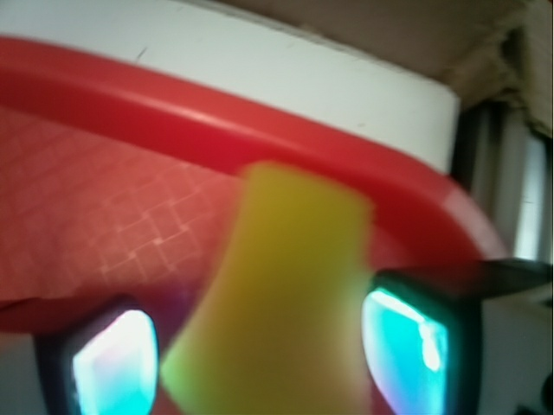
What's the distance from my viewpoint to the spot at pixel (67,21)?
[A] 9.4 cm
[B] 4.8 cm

[A] 9.4 cm

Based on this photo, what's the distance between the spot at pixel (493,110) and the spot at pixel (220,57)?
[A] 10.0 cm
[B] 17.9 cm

[A] 10.0 cm

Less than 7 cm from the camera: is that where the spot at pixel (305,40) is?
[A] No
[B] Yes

[A] No

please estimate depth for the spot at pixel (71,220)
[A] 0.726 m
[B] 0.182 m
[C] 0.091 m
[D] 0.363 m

[C] 0.091 m

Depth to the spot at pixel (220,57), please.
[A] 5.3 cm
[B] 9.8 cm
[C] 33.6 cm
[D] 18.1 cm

[B] 9.8 cm

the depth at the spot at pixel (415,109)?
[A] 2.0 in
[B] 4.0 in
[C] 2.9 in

[B] 4.0 in

